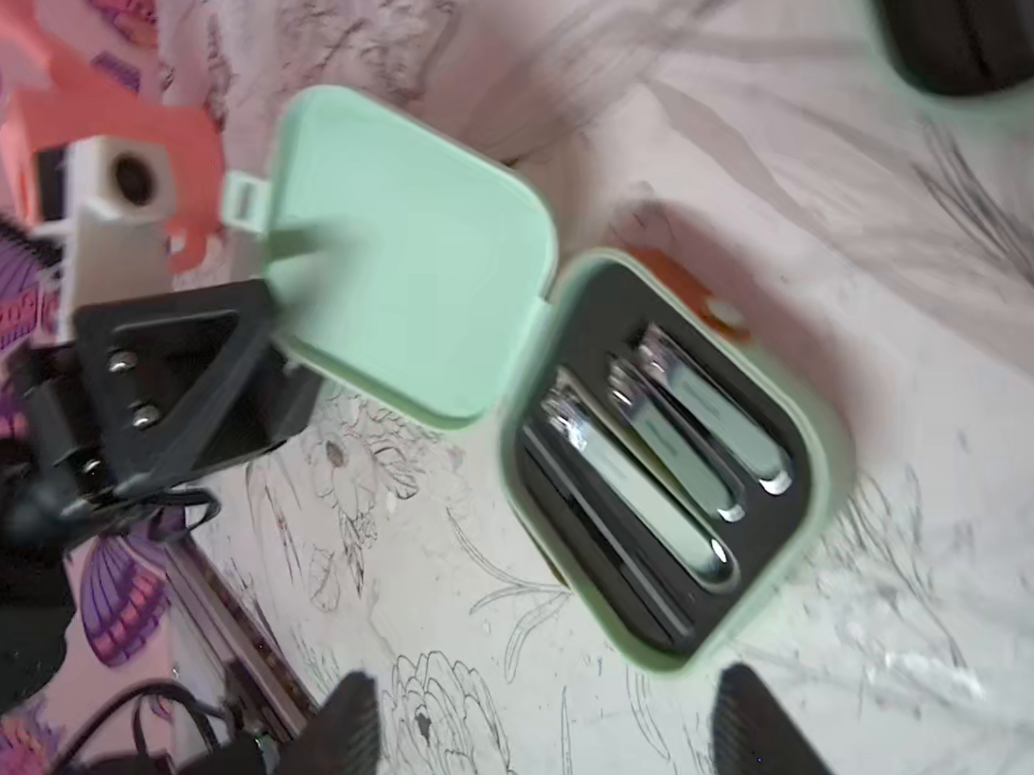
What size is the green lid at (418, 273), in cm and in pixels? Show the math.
Real size ≈ 12.6 cm
Opposite edges: (228, 174), (531, 332)
Apparent size = √((531 - 228)² + (332 - 174)²) = 342 px
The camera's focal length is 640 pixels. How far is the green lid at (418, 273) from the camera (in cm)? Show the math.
Distance = focal length × real size / apparent size = 640 × 12.6 / 342 = 23.6 cm
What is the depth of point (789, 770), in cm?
7.3
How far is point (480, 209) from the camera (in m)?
0.228
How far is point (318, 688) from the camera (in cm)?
45.4
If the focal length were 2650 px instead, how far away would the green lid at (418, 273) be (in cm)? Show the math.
Distance = focal length × real size / apparent size = 2650 × 12.6 / 342 = 97.6 cm
